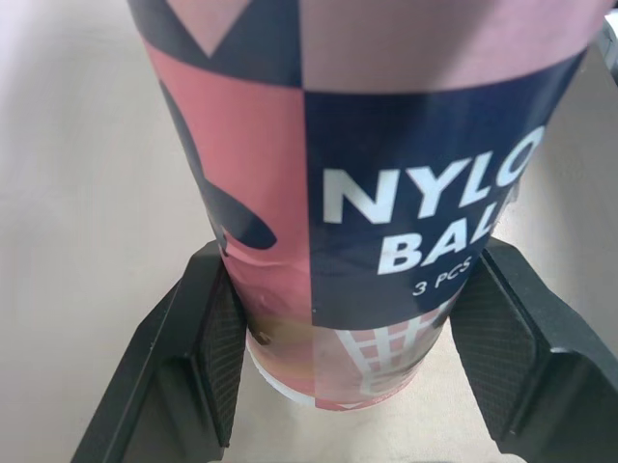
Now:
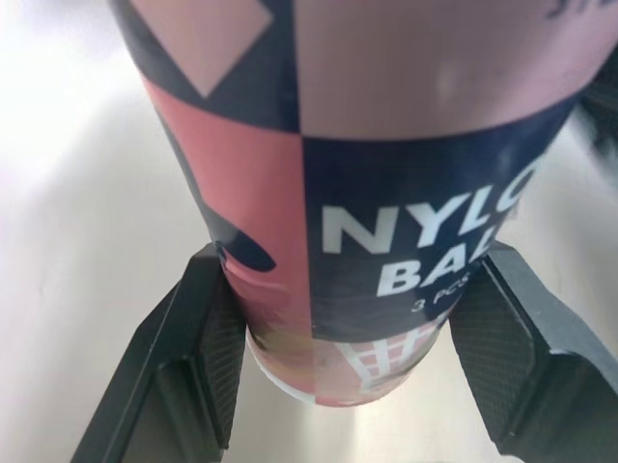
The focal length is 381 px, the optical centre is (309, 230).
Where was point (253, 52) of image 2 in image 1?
moved
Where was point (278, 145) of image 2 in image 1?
moved
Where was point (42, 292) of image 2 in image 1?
out of view
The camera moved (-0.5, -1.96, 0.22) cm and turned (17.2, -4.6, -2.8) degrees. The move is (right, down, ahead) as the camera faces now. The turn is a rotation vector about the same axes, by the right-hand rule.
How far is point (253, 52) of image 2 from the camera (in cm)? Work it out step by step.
Same point in image 1: it moved, so can't triangulate
Depth: about 4.0 cm
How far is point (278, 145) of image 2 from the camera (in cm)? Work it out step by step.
Same point in image 1: it moved, so can't triangulate
Depth: about 4.7 cm
